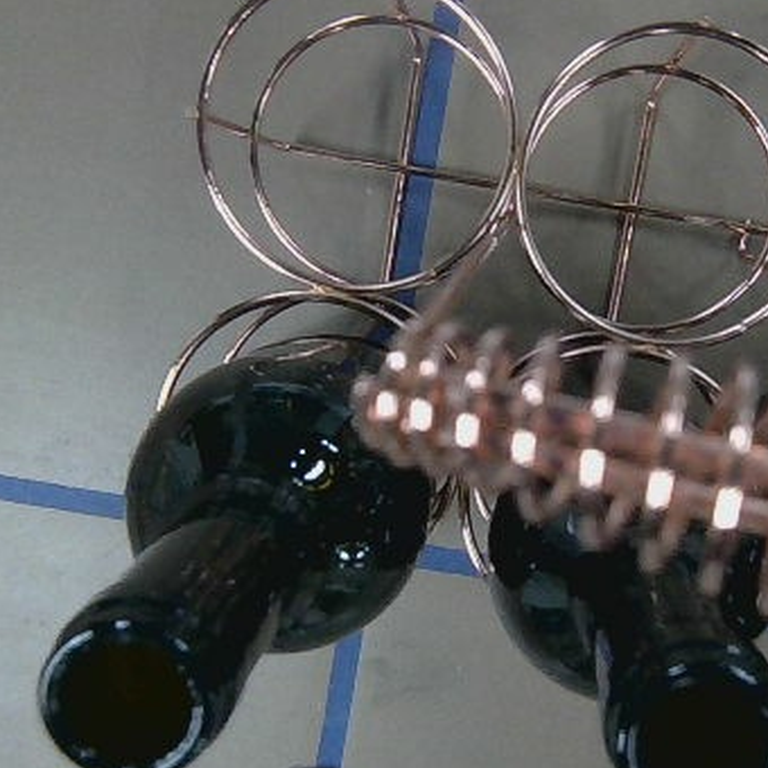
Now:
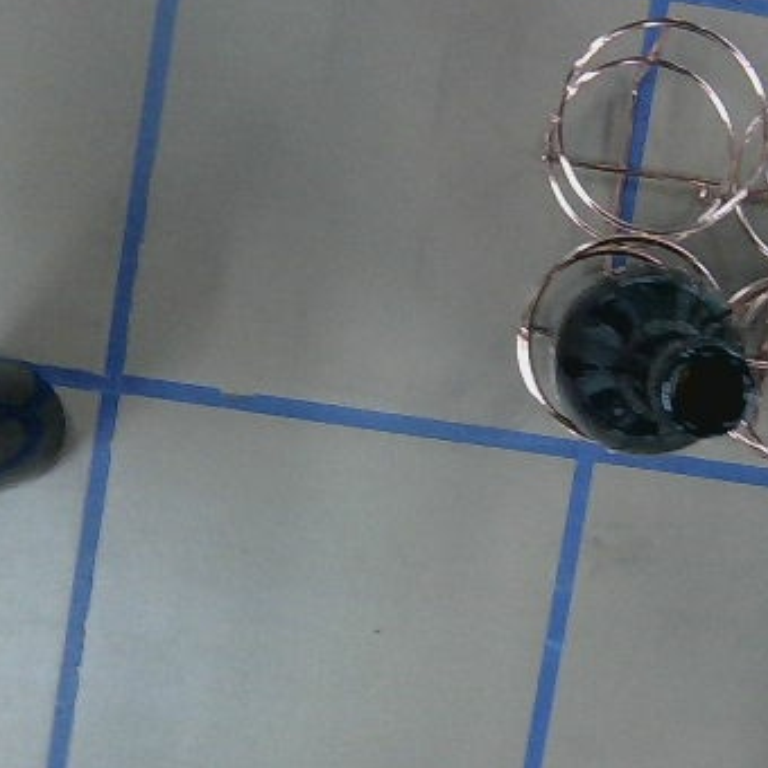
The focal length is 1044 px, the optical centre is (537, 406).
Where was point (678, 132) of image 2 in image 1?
[478, 120]
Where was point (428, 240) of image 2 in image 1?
[145, 264]
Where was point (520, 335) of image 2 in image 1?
hidden
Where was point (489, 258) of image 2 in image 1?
[227, 290]
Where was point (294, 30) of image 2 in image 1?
out of view
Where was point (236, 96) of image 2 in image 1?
out of view
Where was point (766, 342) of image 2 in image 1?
hidden
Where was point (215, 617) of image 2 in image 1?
out of view
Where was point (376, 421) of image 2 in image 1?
[82, 501]
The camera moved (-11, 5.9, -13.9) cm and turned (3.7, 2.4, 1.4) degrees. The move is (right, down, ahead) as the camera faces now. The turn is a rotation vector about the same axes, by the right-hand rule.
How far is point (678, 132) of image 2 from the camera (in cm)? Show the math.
Same point in image 1: (478, 120)
Lens distortion: small
Without the rotation = (478, 120) rotated by (-3.7, -2.4, -1.4) degrees = (429, 193)
Parallax in x = 429 - 678 = -249 px
Pixels from centre = 429 - 537 = -108 px
Depth = (focal length · move right - pixels from centre · move ahead) / parallax = (1044 · (-11) - (-108) · (-13.9)) / (-249) = (-11484 - 1501.2) / (-249) = -12985.2 / (-249) = 52.1 cm
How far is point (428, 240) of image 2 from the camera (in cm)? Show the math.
Same point in image 1: (145, 264)
Lens distortion: small
Without the rotation = (145, 264) rotated by (-3.7, -2.4, -1.4) degrees = (94, 341)
Parallax in x = 94 - 428 = -334 px
Pixels from centre = 94 - 537 = -443 px
Depth = (focal length · move right - pixels from centre · move ahead) / parallax = (1044 · (-11) - (-443) · (-13.9)) / (-334) = (-11484 - 6157.7) / (-334) = -17641.7 / (-334) = 52.8 cm
